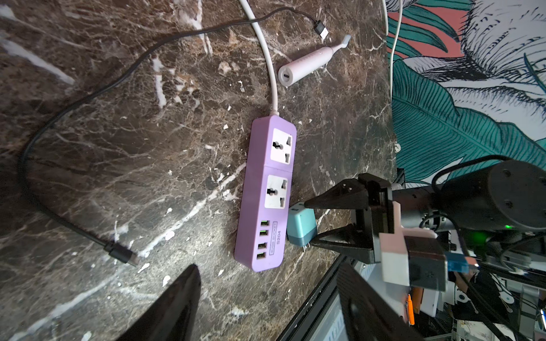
**Question:** Which way, right or left, should the view swing so the shot moves off the black USB plug at pixel [118, 251] and onto the teal charger adapter at pixel [302, 223]?
**Answer:** right

**Question:** If the image were cropped to keep only x < width / 2, would the black USB plug at pixel [118, 251] be cut out?
**Answer:** no

